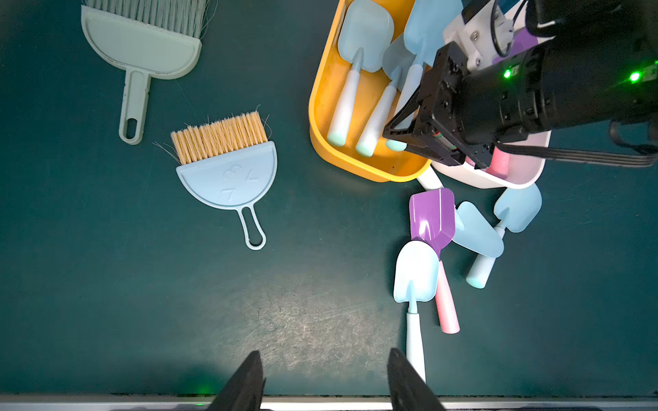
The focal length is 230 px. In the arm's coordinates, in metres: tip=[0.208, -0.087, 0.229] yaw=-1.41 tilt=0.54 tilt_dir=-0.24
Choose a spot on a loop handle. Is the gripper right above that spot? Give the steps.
Loop handle: pixel (244, 217)
Where the gripper would land: (288, 260)
Gap right in the image: about -0.055 m
Gap up in the image: about 0.054 m
Image right, in the arm's axes = (cos(yaw), sin(yaw)) = (cos(-1.41), sin(-1.41)) = (0.160, -0.987)
Image up, in the arm's axes = (-sin(yaw), cos(yaw)) = (0.987, 0.160)
Move = gap right * image right + gap up * image up = -0.055 * (0.160, -0.987) + 0.054 * (0.987, 0.160) = (0.044, 0.063) m
New position = tip + move = (0.208, -0.087) + (0.044, 0.063) = (0.252, -0.024) m
Distance to move = sqrt(0.044^2 + 0.063^2) = 0.077 m
Lined up (within 0.02 m)? 0.077 >= 0.02, so no
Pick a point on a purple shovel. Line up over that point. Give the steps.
Purple shovel: pixel (432, 216)
Where the gripper would land: (288, 260)
Gap right in the image: about 0.210 m
Gap up in the image: about 0.055 m
Image right, in the arm's axes = (cos(yaw), sin(yaw)) = (cos(-1.41), sin(-1.41)) = (0.160, -0.987)
Image up, in the arm's axes = (-sin(yaw), cos(yaw)) = (0.987, 0.160)
Move = gap right * image right + gap up * image up = 0.210 * (0.160, -0.987) + 0.055 * (0.987, 0.160) = (0.088, -0.198) m
New position = tip + move = (0.208, -0.087) + (0.088, -0.198) = (0.296, -0.285) m
Distance to move = sqrt(0.088^2 + (-0.198)^2) = 0.217 m
Already lined up (within 0.02 m)? 0.217 >= 0.02, so no
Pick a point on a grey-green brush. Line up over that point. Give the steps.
Grey-green brush: pixel (142, 46)
Where the gripper would land: (288, 260)
Gap right in the image: about -0.167 m
Gap up in the image: about 0.238 m
Image right, in the arm's axes = (cos(yaw), sin(yaw)) = (cos(-1.41), sin(-1.41)) = (0.160, -0.987)
Image up, in the arm's axes = (-sin(yaw), cos(yaw)) = (0.987, 0.160)
Move = gap right * image right + gap up * image up = -0.167 * (0.160, -0.987) + 0.238 * (0.987, 0.160) = (0.208, 0.203) m
New position = tip + move = (0.208, -0.087) + (0.208, 0.203) = (0.416, 0.116) m
Distance to move = sqrt(0.208^2 + 0.203^2) = 0.291 m
Already lined up (within 0.02 m)? 0.291 >= 0.02, so no
